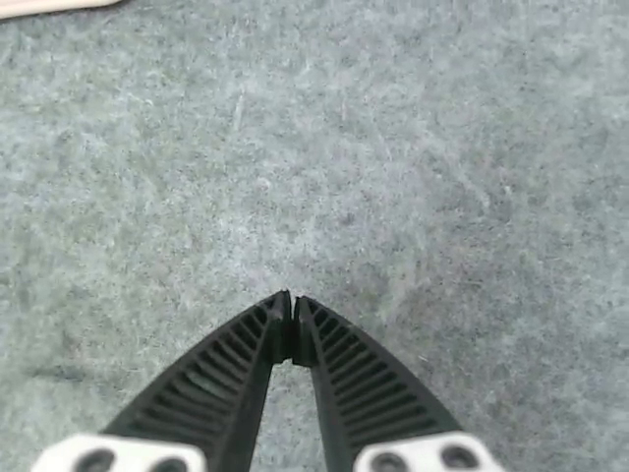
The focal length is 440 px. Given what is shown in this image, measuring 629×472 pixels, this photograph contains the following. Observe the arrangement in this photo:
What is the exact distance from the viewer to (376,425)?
0.084 meters

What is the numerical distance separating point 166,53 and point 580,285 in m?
0.190

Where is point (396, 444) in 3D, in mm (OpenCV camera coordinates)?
(13, 36, 77)

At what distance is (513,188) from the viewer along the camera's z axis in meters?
0.168

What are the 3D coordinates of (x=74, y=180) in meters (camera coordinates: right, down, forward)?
(-0.101, -0.023, 0.180)

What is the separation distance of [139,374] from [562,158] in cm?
17.5

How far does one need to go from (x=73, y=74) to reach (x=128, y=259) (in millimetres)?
90

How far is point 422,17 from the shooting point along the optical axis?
191mm

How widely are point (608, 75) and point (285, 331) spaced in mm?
164

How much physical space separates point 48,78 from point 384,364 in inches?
7.52

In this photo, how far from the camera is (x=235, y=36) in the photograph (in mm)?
194

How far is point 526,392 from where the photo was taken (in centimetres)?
14.8

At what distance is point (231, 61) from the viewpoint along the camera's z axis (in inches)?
7.51

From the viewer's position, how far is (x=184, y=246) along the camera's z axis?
169 millimetres

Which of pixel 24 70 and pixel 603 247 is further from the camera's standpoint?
pixel 24 70

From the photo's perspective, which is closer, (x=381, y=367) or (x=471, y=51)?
(x=381, y=367)

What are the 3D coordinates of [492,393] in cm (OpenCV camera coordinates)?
(5.6, 5.2, 14.8)

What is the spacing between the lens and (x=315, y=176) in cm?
17.4

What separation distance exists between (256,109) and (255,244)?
0.058m

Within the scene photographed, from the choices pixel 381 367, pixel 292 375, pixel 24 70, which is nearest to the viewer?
pixel 381 367

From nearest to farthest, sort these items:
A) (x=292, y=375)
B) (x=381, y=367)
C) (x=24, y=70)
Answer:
1. (x=381, y=367)
2. (x=292, y=375)
3. (x=24, y=70)

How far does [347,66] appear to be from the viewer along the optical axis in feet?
0.612
